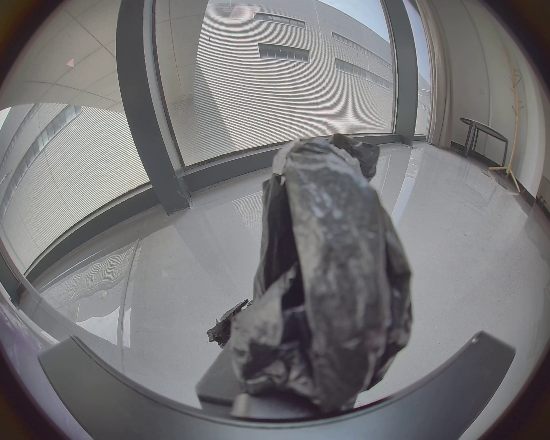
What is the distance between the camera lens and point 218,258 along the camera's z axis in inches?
8.24

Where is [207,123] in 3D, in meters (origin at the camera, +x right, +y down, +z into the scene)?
(-0.208, -0.300, 0.393)

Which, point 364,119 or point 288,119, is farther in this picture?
point 364,119

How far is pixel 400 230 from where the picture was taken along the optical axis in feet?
0.649

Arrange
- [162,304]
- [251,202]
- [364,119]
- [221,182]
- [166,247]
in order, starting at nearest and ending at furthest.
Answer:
[162,304]
[166,247]
[251,202]
[221,182]
[364,119]

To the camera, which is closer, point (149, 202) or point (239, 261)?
point (239, 261)

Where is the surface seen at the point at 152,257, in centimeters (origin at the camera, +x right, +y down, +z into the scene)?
(-22.1, 6.9, 21.9)

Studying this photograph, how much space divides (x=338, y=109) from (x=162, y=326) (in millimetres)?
897

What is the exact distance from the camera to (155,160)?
0.849 ft

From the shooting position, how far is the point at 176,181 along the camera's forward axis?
0.303 meters

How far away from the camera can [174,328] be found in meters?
0.130

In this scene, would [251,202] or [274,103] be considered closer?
[251,202]

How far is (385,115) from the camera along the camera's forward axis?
72.2cm

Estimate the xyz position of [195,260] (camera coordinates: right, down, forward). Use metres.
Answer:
(-0.121, 0.062, 0.209)

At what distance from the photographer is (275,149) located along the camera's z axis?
0.469m

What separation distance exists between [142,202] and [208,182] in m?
0.207

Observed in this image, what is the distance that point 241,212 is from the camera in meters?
0.296

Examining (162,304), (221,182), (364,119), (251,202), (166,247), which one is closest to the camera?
(162,304)

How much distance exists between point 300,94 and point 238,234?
577mm

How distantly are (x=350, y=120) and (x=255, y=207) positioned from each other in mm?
730

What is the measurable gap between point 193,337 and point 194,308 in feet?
0.120

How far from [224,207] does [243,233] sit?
107 millimetres

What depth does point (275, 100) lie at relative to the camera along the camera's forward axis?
44.4 cm
